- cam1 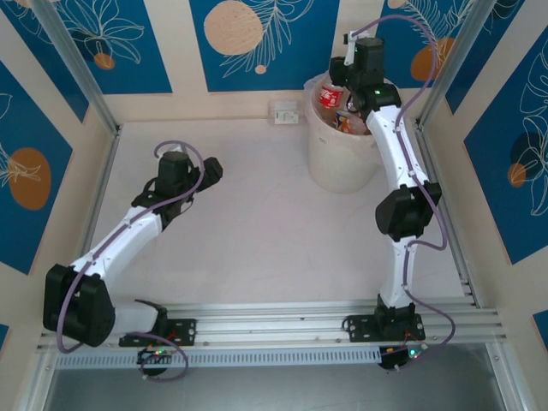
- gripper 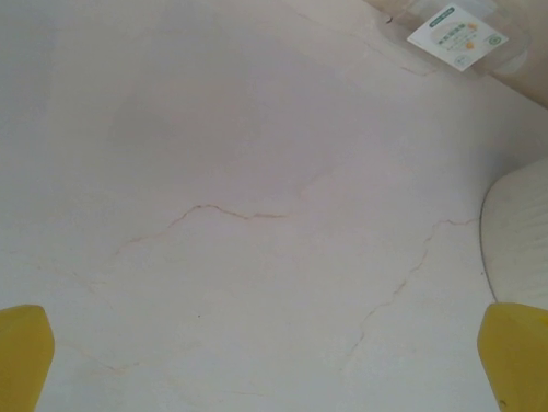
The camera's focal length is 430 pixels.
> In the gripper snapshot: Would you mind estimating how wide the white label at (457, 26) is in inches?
Approx. 2.3 inches
